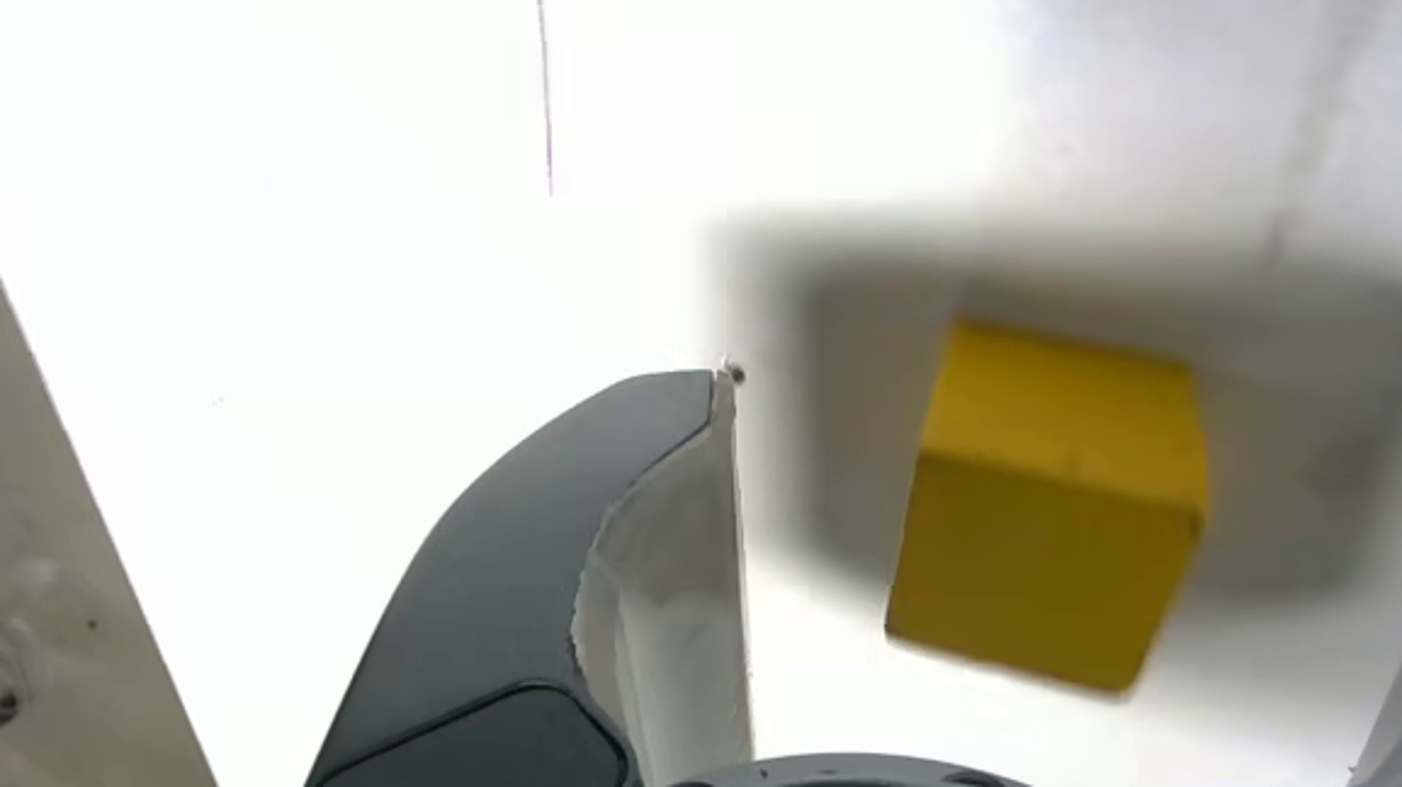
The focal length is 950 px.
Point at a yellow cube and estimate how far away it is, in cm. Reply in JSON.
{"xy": [1058, 494], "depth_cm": 13.6}
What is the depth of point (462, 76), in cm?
17.2
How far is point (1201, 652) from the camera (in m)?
0.192
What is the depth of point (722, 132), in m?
0.162
